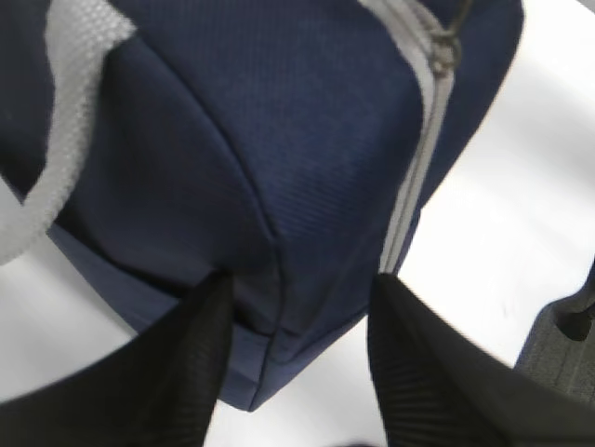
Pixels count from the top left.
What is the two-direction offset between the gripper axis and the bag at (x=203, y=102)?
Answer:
Left 2.0 cm; up 6.4 cm
